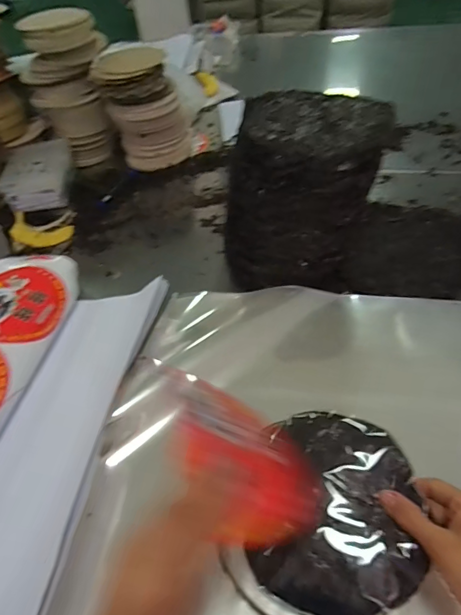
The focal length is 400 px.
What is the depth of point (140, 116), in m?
0.808
